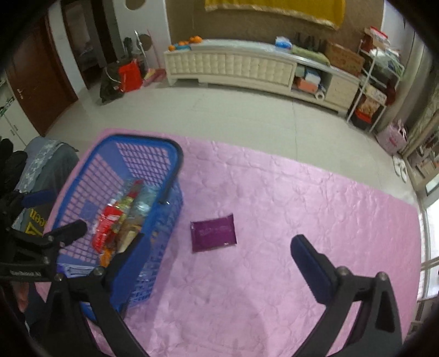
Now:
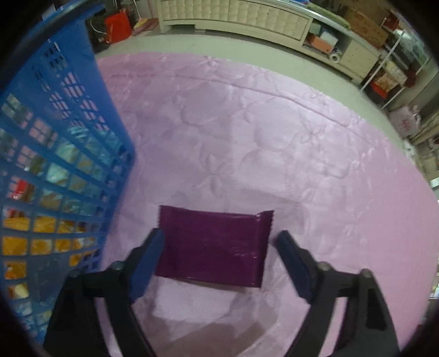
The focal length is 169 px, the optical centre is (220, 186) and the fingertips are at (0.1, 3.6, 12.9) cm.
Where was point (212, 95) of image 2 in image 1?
[217, 170]
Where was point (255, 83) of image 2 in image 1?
[238, 161]
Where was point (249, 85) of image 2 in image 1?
[235, 163]
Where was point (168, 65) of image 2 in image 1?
[191, 150]
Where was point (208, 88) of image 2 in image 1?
[215, 167]
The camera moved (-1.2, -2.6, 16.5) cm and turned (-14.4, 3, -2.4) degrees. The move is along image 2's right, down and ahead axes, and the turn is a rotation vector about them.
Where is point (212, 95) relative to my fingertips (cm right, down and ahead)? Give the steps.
In image 1: (217, 170)
Lens distortion: too large to triangulate
Estimated depth ≈ 13.7 cm
Right of the camera ≈ -0.7 cm
Down from the camera ≈ -8.3 cm
Offset = (right, down, depth) - fingertips = (-0.7, -8.3, 13.7) - (0.1, 3.6, 12.9) = (-0.8, -11.9, 0.8) cm
Is that point where the fingertips would close? no
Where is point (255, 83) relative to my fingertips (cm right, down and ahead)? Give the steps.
In image 1: (238, 161)
Lens distortion: too large to triangulate
Estimated depth ≈ 14.4 cm
Right of the camera ≈ 3.6 cm
Down from the camera ≈ -10.3 cm
Offset = (right, down, depth) - fingertips = (3.6, -10.3, 14.4) - (0.1, 3.6, 12.9) = (3.5, -13.9, 1.5) cm
Is that point where the fingertips would close? no
